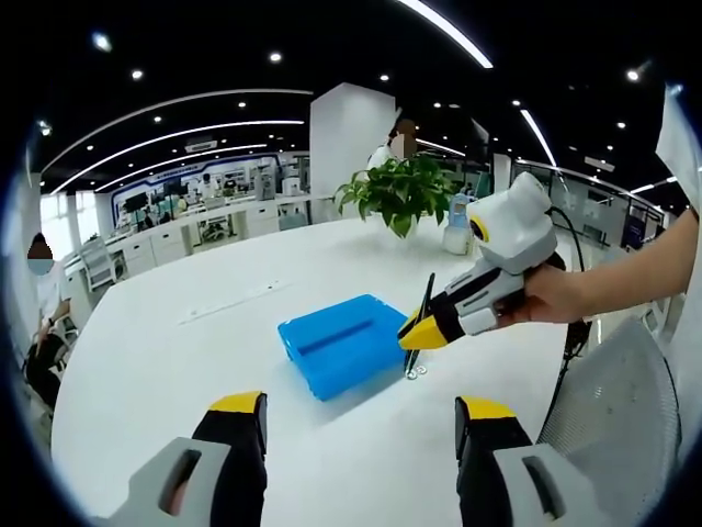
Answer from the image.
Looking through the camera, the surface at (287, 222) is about 3507 millimeters away.
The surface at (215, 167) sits 4190 millimeters from the camera.
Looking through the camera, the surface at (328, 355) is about 330 millimeters away.
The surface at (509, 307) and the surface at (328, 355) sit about 252 millimeters from each other.
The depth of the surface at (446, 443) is 199 millimeters.
